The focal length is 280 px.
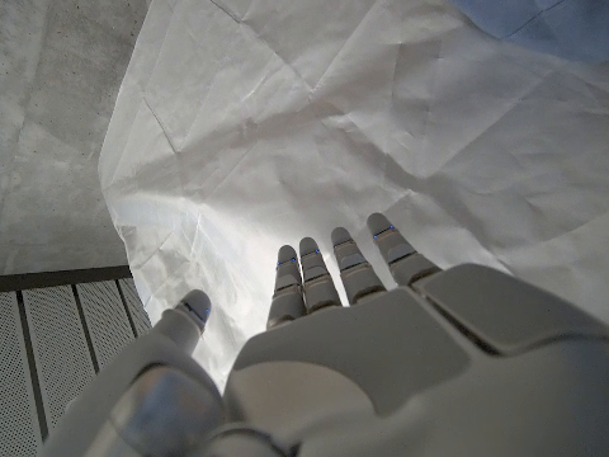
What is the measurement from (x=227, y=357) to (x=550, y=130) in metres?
0.515

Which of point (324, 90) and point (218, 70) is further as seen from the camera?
point (218, 70)

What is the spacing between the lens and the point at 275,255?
0.409 meters

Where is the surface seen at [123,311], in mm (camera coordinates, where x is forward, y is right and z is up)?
(1274, -883, -372)

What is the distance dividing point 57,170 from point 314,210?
1053 millimetres

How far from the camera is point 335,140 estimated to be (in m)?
0.406

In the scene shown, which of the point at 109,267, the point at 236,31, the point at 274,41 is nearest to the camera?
the point at 274,41

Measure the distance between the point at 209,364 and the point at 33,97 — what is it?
0.893 m

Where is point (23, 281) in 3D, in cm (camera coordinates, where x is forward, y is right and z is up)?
(106.6, -119.3, -20.5)

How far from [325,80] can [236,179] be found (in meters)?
0.204

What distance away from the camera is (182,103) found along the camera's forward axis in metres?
0.677

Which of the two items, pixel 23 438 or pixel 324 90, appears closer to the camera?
pixel 324 90

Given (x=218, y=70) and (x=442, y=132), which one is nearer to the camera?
(x=442, y=132)

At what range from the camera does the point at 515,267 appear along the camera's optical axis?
0.292 m

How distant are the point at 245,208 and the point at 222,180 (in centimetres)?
8.8

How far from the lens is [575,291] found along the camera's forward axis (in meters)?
0.272

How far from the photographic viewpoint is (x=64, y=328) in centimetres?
105.9

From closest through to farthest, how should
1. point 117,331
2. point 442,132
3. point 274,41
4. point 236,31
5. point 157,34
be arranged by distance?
1. point 442,132
2. point 274,41
3. point 236,31
4. point 157,34
5. point 117,331

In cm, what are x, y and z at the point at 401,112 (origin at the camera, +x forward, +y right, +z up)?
(38.0, 12.1, 13.6)

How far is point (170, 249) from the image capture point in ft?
2.027

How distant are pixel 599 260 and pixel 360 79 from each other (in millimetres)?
318

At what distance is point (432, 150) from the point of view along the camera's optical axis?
355 millimetres

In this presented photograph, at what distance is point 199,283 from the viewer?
1.813 ft
